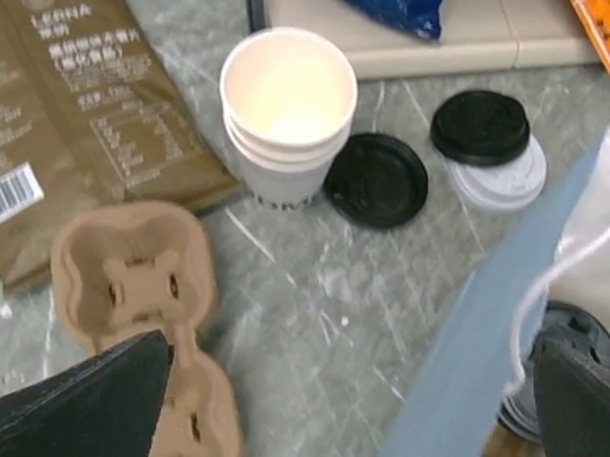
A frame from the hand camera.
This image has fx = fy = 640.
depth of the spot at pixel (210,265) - 46.1 cm
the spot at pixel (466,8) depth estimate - 61.2 cm
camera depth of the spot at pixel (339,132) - 42.2 cm
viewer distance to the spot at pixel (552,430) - 12.7 cm
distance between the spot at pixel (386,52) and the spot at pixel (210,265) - 26.1 cm
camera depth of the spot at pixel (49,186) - 50.4 cm
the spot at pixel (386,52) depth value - 58.2 cm
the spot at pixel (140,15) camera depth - 61.3 cm
